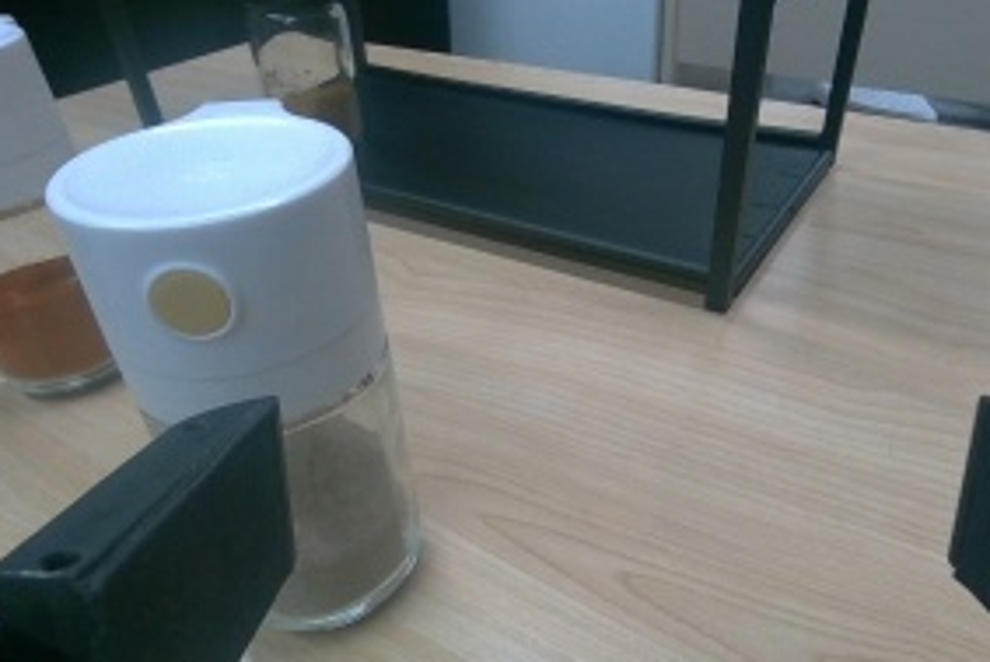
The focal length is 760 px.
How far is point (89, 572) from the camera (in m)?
0.057
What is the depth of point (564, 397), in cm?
30.6
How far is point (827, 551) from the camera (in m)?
0.241
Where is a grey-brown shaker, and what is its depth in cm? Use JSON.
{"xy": [253, 345], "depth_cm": 14.9}
